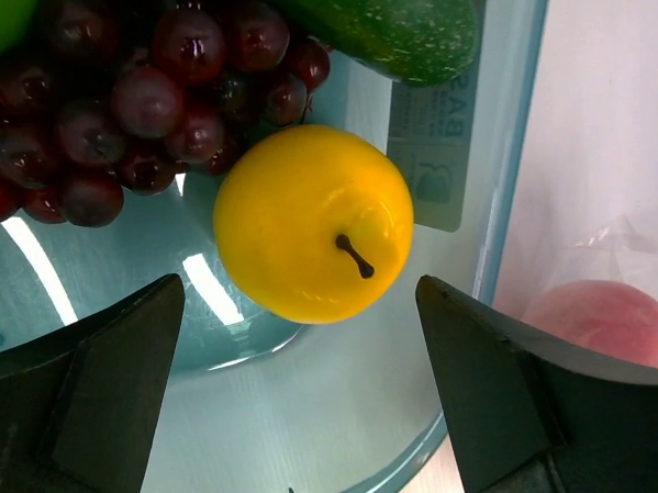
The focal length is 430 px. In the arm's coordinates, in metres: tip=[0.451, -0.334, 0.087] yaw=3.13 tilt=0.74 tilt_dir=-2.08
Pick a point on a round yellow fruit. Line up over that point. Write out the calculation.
Round yellow fruit: pixel (312, 224)
Spot straight below the gripper: (298, 285)
Error right in the image: about 0.004 m
Error up in the image: about 0.022 m
Image right, in the arm's axes = (cos(yaw), sin(yaw)) = (cos(3.13), sin(3.13)) = (-1.000, 0.012)
Image up, in the arm's axes = (-sin(yaw), cos(yaw)) = (-0.012, -1.000)
Move = error right * image right + error up * image up = 0.004 * (-1.000, 0.012) + 0.022 * (-0.012, -1.000) = (-0.004, -0.022) m
Target = tip + move = (0.451, -0.334) + (-0.004, -0.022) = (0.447, -0.356) m
Length of the move = sqrt((-0.004)^2 + (-0.022)^2) = 0.022 m
Already lined up (within 0.02 m)? 0.022 >= 0.02, so no
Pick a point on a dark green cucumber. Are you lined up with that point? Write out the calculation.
Dark green cucumber: pixel (394, 10)
Spot straight below the gripper: (298, 285)
Error right in the image: about 0.022 m
Error up in the image: about 0.088 m
Image right, in the arm's axes = (cos(yaw), sin(yaw)) = (cos(3.13), sin(3.13)) = (-1.000, 0.012)
Image up, in the arm's axes = (-sin(yaw), cos(yaw)) = (-0.012, -1.000)
Move = error right * image right + error up * image up = 0.022 * (-1.000, 0.012) + 0.088 * (-0.012, -1.000) = (-0.023, -0.088) m
Target = tip + move = (0.451, -0.334) + (-0.023, -0.088) = (0.428, -0.422) m
Length of the move = sqrt((-0.023)^2 + (-0.088)^2) = 0.091 m
Lined up (within 0.02 m)? 0.091 >= 0.02, so no
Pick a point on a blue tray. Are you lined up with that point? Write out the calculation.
Blue tray: pixel (285, 416)
Spot straight below the gripper: (298, 285)
Error right in the image: about 0.021 m (measured parallel to the ground, though from here the point appears left of the landing spot)
Error up in the image: about -0.109 m
Image right, in the arm's axes = (cos(yaw), sin(yaw)) = (cos(3.13), sin(3.13)) = (-1.000, 0.012)
Image up, in the arm's axes = (-sin(yaw), cos(yaw)) = (-0.012, -1.000)
Move = error right * image right + error up * image up = 0.021 * (-1.000, 0.012) + (-0.109) * (-0.012, -1.000) = (-0.020, 0.109) m
Target = tip + move = (0.451, -0.334) + (-0.020, 0.109) = (0.431, -0.225) m
Length of the move = sqrt((-0.020)^2 + 0.109^2) = 0.111 m
Lined up (within 0.02 m)? 0.111 >= 0.02, so no
